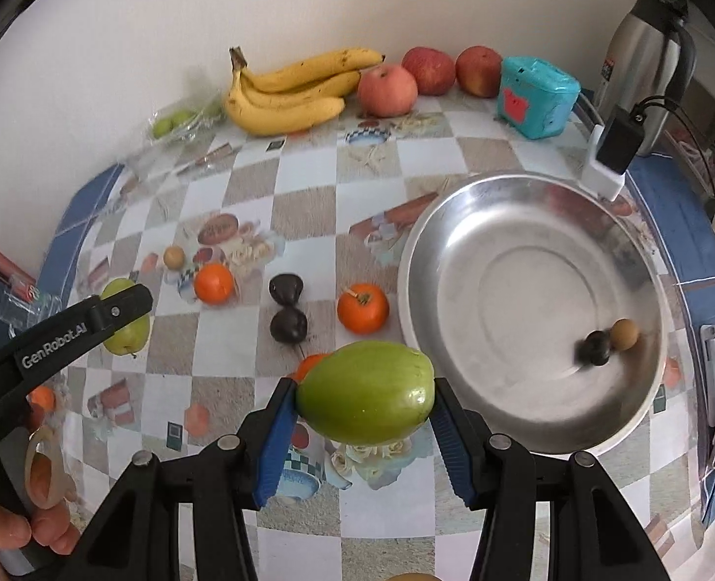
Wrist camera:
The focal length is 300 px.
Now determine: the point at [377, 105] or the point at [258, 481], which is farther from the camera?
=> The point at [377, 105].
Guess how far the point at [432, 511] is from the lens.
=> Roughly 16.1 centimetres.
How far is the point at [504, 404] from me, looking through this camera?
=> Roughly 18.4 centimetres.
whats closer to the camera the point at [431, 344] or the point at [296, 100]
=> The point at [431, 344].
